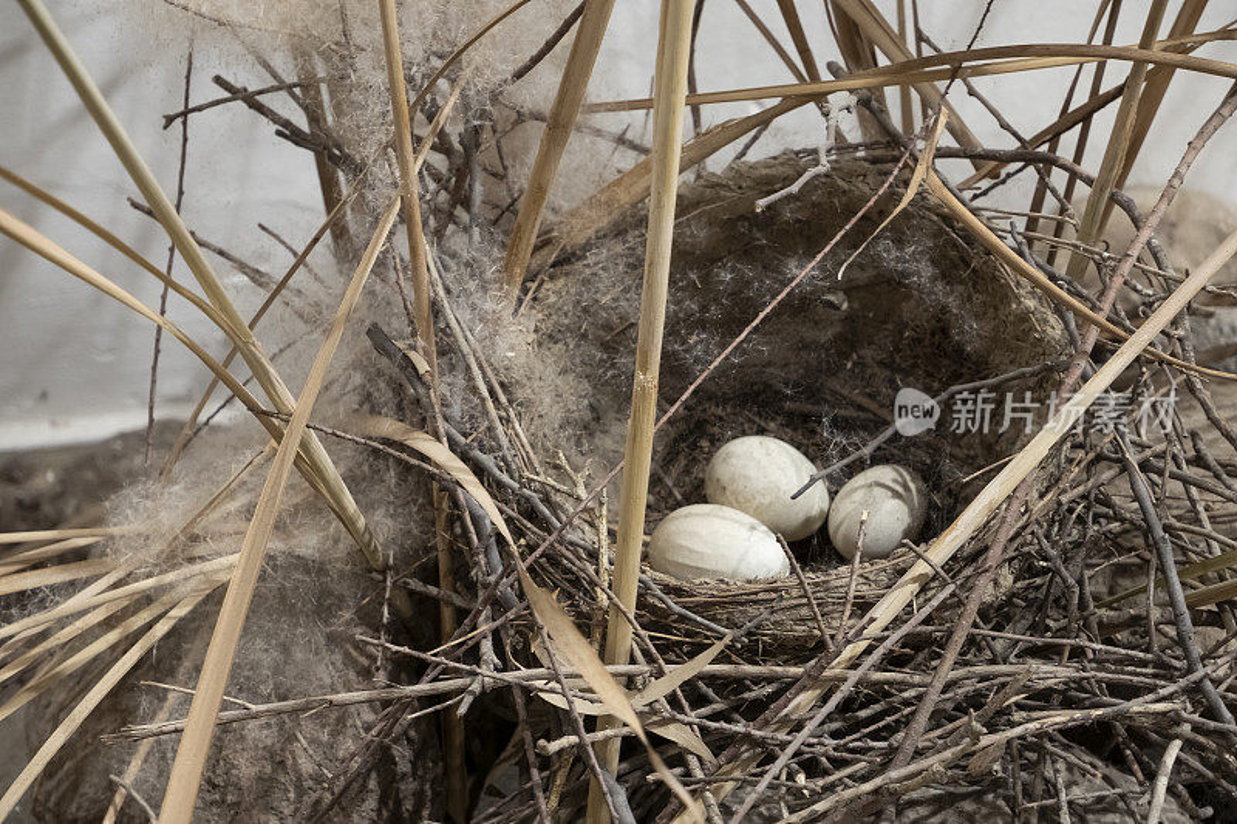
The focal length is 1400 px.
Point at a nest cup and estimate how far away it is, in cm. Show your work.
Location: (797, 357)
Opposite edges: (574, 381), (1061, 330)
Size in pixels = √((1061 - 574)² + (381 - 330)²) = 490 px
Real size ≈ 19.8 cm
Distance = focal length · real size / size in pixels = 1400 · 19.8 / 490 = 56.6 cm
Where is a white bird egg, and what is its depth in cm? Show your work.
Location: (715, 546)
Opposite edges: (651, 538), (784, 554)
Size in pixels = √((784 - 651)² + (554 - 538)²) = 134 px
Real size ≈ 4.8 cm
Distance = focal length · real size / size in pixels = 1400 · 4.8 / 134 = 50.1 cm
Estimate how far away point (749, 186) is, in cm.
53.7
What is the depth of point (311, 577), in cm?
49.4
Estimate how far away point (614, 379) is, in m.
0.576
